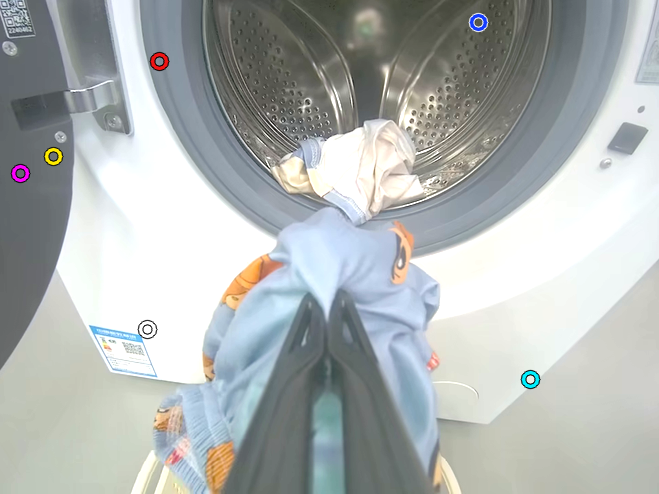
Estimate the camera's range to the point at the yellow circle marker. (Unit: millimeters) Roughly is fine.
About 218 millimeters.
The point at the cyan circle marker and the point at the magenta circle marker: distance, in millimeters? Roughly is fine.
About 551 millimeters.
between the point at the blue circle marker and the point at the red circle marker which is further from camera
The point at the blue circle marker.
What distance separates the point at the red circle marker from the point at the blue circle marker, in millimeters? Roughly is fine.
About 481 millimeters.
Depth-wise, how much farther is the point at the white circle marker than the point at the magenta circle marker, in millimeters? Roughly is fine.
About 200 millimeters.
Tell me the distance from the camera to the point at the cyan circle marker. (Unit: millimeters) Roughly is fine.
About 429 millimeters.
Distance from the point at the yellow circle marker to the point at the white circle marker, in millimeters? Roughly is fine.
About 246 millimeters.
